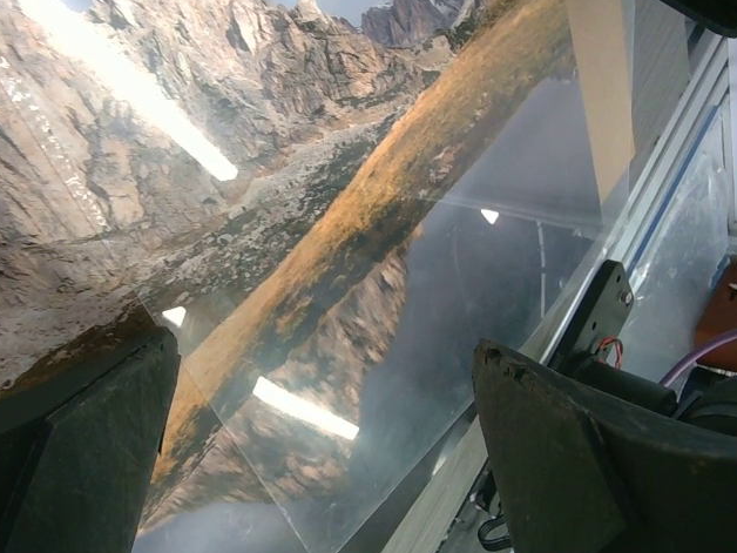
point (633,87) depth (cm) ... 33
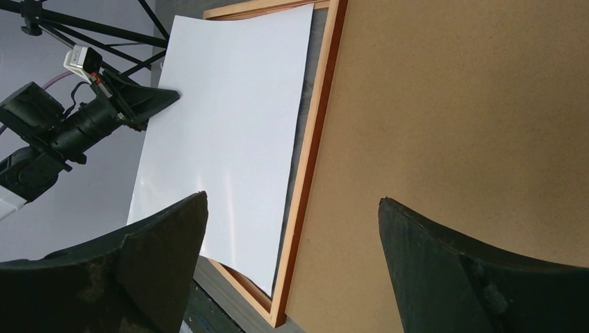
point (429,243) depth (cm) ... 9
